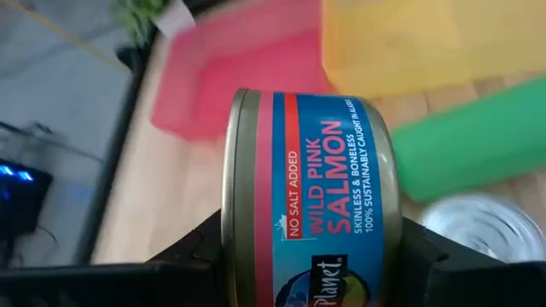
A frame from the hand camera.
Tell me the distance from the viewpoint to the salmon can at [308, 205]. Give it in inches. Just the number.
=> 2.6
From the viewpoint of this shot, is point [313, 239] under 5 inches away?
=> yes
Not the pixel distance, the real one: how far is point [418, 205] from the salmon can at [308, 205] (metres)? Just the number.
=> 0.251
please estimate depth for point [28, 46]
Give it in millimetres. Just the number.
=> 3391
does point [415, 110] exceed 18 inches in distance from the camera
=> no
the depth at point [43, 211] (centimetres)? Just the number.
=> 204.8
